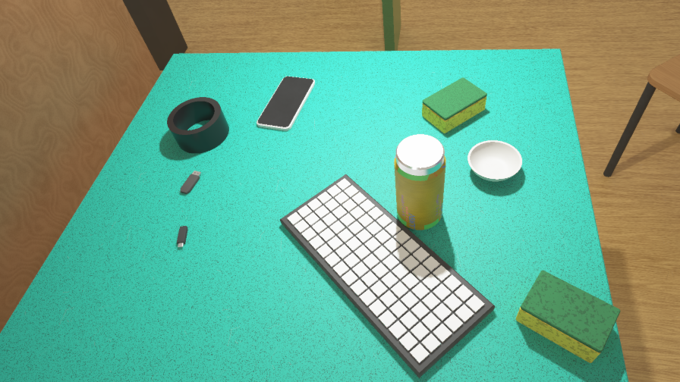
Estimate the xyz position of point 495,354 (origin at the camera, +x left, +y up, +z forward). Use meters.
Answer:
(-0.185, -0.195, 0.549)

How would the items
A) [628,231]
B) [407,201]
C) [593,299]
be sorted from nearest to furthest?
[593,299], [407,201], [628,231]

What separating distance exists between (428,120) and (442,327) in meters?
0.38

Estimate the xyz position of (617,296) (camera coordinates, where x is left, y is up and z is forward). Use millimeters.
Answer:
(-864, -330, 1433)

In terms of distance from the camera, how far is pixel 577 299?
535 millimetres

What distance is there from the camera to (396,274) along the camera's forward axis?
611mm

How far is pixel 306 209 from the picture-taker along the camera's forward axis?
698 mm

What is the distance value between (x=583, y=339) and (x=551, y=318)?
0.04 m

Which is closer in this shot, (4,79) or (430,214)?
(430,214)

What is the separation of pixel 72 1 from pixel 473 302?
33.70 inches

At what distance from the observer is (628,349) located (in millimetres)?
1334

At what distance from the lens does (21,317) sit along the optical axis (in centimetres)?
66.6

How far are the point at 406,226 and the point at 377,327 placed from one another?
6.32 inches

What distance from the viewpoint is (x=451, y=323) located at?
22.10 inches

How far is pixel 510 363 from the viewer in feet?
1.77

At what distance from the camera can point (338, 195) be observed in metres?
0.71

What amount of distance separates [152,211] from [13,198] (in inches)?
8.62

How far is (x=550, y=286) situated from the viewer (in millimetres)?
549

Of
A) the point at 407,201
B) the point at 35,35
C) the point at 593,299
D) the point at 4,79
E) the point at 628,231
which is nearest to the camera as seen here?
the point at 593,299

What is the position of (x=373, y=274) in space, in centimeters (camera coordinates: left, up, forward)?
(-4.5, -11.2, 61.6)

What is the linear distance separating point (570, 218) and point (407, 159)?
0.866 feet

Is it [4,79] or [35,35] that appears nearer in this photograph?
[4,79]

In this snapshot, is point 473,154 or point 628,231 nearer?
point 473,154
